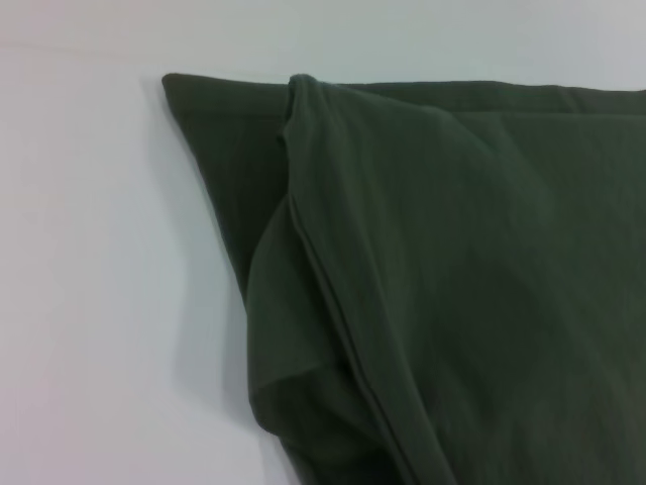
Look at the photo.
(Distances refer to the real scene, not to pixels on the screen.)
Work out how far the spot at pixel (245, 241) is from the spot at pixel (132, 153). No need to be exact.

6 cm

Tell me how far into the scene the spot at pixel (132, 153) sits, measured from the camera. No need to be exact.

25 cm

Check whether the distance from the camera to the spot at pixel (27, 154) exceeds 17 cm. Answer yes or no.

yes

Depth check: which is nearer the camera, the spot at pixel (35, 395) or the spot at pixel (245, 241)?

the spot at pixel (35, 395)

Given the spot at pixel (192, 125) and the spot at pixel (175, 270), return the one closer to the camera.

the spot at pixel (175, 270)

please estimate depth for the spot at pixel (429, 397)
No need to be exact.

24 cm

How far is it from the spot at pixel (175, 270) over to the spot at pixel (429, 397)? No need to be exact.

11 cm

